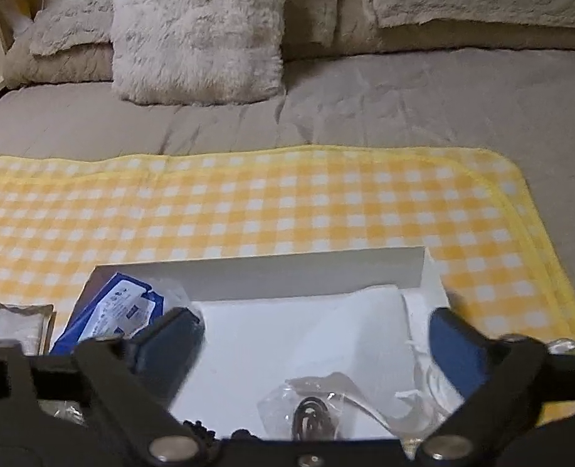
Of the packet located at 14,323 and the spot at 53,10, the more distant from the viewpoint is the spot at 53,10.
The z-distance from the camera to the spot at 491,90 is 72.9 centimetres.
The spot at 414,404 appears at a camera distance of 33.6 centimetres.
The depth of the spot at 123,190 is 61.8 centimetres.
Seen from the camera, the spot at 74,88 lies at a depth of 93.7 centimetres.
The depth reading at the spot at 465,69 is 80.4 centimetres.
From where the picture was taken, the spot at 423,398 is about 33.9 centimetres away.
